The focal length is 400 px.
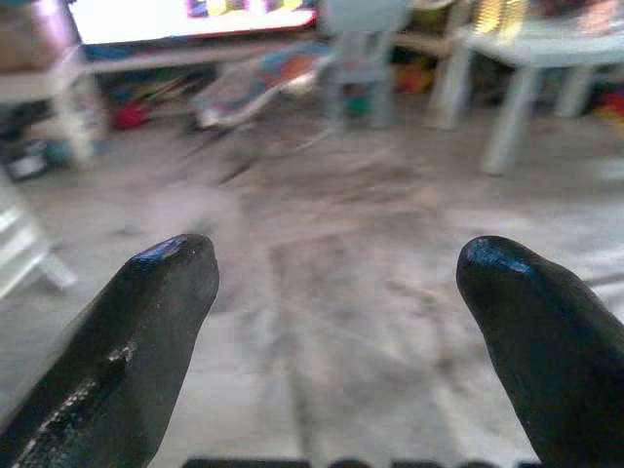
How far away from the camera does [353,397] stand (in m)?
0.890

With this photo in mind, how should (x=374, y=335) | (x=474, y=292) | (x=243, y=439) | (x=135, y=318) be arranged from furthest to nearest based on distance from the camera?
1. (x=374, y=335)
2. (x=243, y=439)
3. (x=474, y=292)
4. (x=135, y=318)

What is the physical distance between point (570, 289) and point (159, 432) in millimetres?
80

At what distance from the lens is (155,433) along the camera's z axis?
0.235 feet

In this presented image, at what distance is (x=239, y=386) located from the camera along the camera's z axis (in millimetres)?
912

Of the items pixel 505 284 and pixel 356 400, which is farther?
pixel 356 400

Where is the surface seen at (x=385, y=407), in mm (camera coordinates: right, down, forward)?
(158, 379, 873)

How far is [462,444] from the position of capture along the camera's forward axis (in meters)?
0.817

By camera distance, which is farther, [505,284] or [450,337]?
[450,337]

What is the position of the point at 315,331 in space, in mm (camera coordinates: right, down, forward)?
(4, 249, 1021)

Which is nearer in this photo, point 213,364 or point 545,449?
point 545,449

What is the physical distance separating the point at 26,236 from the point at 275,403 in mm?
666

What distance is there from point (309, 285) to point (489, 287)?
1069 millimetres

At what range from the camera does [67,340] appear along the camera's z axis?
0.062m

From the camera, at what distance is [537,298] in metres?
0.074

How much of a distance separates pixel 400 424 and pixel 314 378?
8.31 inches

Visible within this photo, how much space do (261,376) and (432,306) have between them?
1.593 ft

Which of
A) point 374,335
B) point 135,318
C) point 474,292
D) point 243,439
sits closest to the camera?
point 135,318

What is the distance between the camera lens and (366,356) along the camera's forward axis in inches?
37.89

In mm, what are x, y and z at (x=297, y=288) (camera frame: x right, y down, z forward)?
(-46, 152, 1142)

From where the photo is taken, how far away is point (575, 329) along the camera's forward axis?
0.214ft

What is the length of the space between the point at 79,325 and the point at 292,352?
0.952 m

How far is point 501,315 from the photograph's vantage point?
0.085 m
